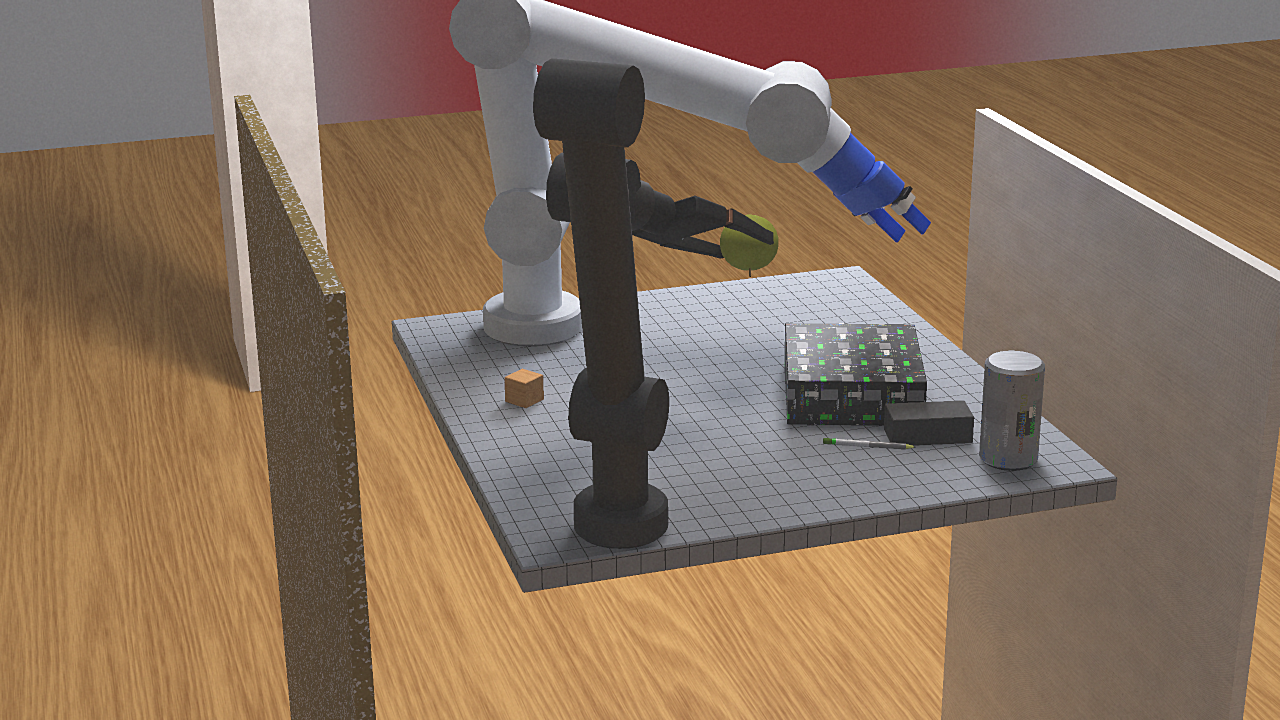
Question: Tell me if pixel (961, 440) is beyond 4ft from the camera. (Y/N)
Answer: Y.

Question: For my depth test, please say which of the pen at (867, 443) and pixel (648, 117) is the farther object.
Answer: pixel (648, 117)

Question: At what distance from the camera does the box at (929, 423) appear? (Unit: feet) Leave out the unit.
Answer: 7

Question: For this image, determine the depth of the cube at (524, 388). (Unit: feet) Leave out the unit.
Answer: 8

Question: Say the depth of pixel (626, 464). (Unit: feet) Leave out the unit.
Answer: 7

